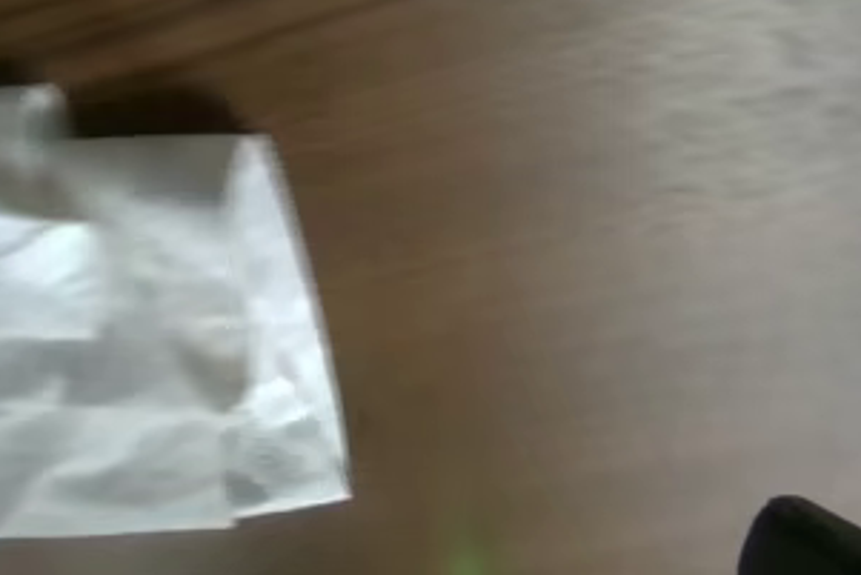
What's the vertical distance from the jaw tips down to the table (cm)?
10.5 centimeters
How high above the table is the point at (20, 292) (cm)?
2.0 centimeters
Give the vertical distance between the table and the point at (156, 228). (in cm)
1.7 centimeters
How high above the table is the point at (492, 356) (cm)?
0.0 centimeters
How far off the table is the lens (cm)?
15.0 centimeters
